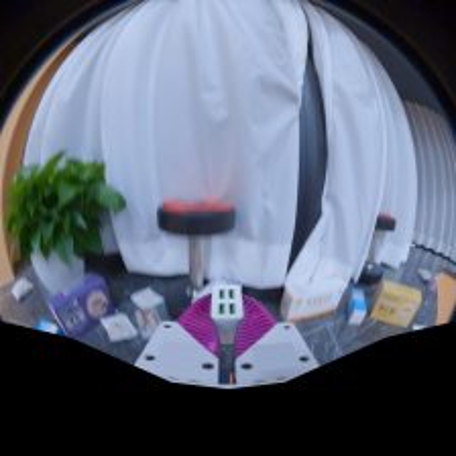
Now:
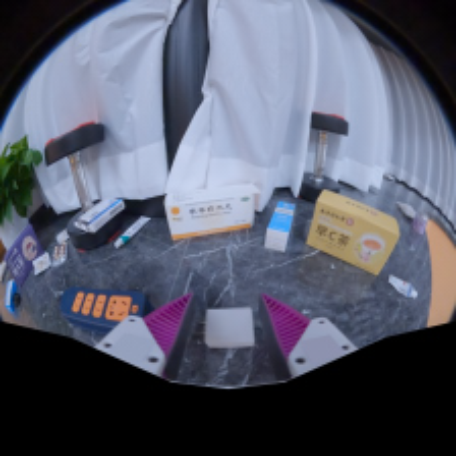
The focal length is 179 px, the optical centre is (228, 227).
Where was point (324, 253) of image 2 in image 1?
[380, 321]
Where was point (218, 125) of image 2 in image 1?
[329, 233]
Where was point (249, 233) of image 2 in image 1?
[336, 313]
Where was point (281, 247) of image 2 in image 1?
[358, 321]
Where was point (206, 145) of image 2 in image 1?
[318, 248]
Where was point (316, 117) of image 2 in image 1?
[380, 221]
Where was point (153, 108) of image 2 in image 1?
[290, 212]
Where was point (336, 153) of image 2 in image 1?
[382, 242]
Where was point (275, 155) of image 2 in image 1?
[357, 257]
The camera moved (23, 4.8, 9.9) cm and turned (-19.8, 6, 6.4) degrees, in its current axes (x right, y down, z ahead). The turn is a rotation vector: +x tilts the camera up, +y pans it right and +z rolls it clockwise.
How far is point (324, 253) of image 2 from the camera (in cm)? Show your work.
Same point in image 1: (380, 321)
Lens distortion: too large to triangulate
Depth ≈ 30.5 cm
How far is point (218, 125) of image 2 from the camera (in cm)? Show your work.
Same point in image 1: (329, 233)
Lens distortion: too large to triangulate
Depth ≈ 31.0 cm
